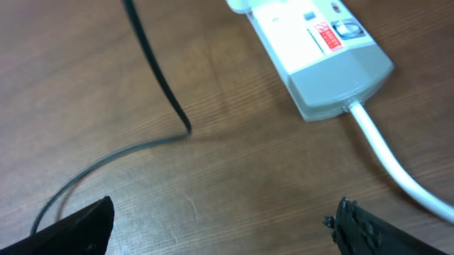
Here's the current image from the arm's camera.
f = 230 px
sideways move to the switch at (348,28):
right by 3 inches
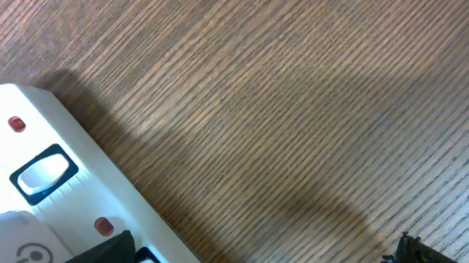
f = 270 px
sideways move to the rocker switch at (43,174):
left by 3 inches
